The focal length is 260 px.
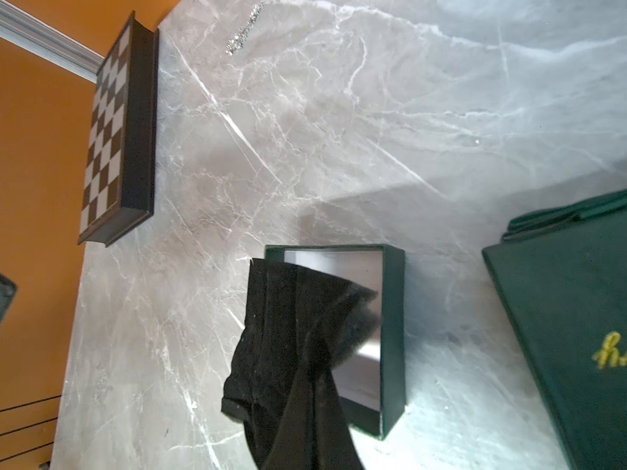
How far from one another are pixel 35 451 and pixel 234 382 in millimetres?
640

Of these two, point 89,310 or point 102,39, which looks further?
point 102,39

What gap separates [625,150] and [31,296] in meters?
0.750

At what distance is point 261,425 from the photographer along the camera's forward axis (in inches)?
4.17

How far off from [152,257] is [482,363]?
13.93 inches

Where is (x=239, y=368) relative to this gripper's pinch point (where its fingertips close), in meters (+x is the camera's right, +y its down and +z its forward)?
(-0.036, 0.010, 0.028)

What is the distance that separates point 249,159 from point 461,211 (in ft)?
0.606

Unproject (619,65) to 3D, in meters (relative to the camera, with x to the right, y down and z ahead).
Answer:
(0.131, -0.068, 0.111)

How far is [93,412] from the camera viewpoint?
374 mm

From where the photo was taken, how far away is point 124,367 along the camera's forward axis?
337 millimetres

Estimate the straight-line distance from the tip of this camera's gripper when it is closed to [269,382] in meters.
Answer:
0.023

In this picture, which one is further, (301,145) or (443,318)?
(301,145)

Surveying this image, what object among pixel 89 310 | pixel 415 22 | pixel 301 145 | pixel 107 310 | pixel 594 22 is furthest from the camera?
pixel 89 310

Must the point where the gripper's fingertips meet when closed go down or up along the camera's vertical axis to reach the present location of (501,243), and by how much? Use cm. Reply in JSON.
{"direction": "up", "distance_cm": 4.5}

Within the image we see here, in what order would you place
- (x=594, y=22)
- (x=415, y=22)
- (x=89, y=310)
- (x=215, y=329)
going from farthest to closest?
(x=89, y=310) > (x=215, y=329) > (x=415, y=22) > (x=594, y=22)

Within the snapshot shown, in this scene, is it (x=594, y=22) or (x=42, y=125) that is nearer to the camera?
(x=594, y=22)

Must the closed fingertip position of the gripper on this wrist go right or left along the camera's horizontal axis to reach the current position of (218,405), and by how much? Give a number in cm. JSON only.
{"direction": "left", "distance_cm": 8.2}

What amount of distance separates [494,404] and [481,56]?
0.166 m

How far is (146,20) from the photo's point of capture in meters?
0.479

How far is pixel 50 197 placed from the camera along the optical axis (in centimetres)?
50.8

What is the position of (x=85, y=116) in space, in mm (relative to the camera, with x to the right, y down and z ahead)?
(-489, -236, 560)

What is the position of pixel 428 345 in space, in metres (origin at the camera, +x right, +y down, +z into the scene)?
(0.061, 0.054, 0.140)

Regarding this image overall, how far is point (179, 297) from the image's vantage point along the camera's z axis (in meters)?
0.286

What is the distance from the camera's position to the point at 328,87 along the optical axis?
0.667 feet

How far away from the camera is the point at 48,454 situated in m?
0.484

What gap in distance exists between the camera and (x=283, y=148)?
0.224m

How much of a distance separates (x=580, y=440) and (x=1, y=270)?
721 millimetres
